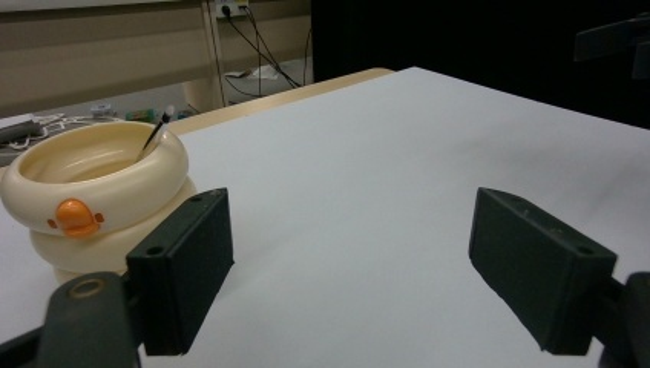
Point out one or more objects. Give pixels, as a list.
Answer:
- cup (92, 180)

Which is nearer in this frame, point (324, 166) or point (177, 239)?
point (177, 239)

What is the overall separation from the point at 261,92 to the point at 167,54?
613 millimetres

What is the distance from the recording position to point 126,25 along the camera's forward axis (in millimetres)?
1422

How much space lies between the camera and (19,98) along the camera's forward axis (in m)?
1.343

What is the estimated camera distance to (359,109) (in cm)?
51.7

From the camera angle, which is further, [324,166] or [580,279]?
[324,166]

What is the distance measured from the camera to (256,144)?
16.50 inches

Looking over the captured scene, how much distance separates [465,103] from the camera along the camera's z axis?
548mm

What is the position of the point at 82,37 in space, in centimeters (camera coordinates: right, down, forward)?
(-100.1, -60.4, 135.7)

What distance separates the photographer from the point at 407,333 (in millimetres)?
217

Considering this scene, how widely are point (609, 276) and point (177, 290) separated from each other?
0.083 m

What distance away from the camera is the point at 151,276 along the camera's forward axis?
6.4 centimetres

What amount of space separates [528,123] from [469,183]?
208 millimetres

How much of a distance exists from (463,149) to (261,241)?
0.281 m

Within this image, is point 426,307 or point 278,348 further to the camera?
point 426,307

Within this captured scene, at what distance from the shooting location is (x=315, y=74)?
5.252ft

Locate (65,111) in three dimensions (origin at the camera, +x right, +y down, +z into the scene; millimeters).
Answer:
(-1764, -496, 2236)
